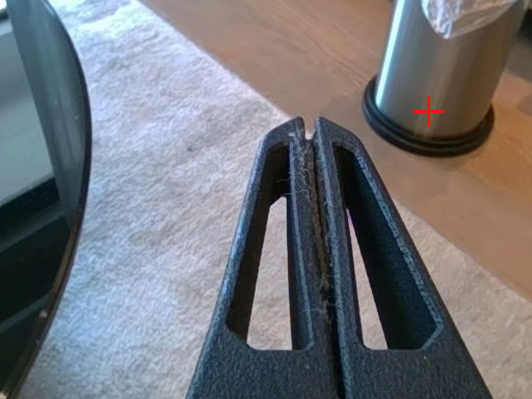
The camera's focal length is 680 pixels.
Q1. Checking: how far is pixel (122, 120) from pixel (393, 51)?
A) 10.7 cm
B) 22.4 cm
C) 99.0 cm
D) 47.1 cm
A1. D

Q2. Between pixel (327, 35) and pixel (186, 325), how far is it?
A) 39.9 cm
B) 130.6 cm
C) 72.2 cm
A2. C

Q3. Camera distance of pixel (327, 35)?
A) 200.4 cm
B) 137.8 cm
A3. B

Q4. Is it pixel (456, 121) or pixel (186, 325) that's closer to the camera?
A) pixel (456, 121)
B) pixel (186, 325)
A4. B

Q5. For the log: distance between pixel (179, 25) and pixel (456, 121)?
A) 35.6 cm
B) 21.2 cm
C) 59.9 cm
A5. C

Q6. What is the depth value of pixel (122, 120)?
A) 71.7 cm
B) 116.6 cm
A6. B

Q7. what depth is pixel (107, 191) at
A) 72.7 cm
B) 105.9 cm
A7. B

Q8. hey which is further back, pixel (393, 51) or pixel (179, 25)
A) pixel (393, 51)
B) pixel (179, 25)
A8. B

